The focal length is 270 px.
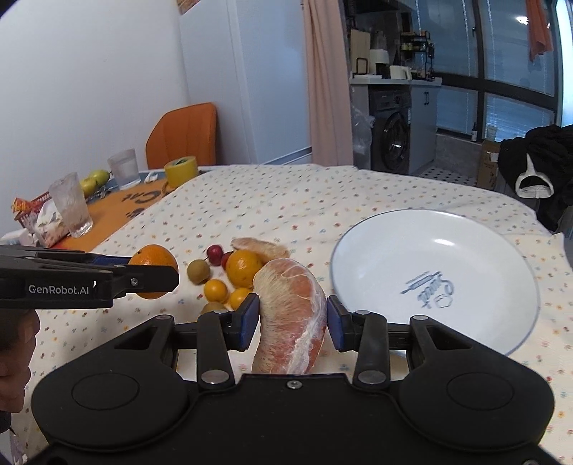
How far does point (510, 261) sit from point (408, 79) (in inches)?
74.98

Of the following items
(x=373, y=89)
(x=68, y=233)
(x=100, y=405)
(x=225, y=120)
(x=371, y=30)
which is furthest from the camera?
(x=371, y=30)

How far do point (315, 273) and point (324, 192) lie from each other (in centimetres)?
20.2

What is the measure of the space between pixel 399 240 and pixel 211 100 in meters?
1.14

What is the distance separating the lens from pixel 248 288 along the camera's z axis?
10.28 inches

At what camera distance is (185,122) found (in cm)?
112.2

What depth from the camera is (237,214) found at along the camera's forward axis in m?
0.41

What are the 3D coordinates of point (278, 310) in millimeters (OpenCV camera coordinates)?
(-8, 38, 133)

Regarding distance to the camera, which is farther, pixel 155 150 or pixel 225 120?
pixel 155 150

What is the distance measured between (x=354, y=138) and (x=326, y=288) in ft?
4.48

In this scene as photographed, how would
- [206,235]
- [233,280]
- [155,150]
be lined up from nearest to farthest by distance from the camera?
[233,280] → [206,235] → [155,150]

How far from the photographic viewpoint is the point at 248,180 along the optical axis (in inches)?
21.06

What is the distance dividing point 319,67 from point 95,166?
118.1 cm

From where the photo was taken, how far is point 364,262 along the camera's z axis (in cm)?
26.4

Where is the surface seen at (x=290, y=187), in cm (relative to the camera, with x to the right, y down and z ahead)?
(-0.7, -8.9, 47.6)

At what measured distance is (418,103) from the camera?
72.63 inches

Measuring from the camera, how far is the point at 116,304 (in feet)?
0.86

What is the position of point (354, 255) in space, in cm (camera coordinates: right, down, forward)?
(5.9, 1.9, 26.1)

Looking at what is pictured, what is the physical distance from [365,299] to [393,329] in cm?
14.7

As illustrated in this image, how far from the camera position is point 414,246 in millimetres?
280

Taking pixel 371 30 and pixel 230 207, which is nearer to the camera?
pixel 230 207

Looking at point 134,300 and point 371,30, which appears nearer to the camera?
point 134,300

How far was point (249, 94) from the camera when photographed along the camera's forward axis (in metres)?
0.93
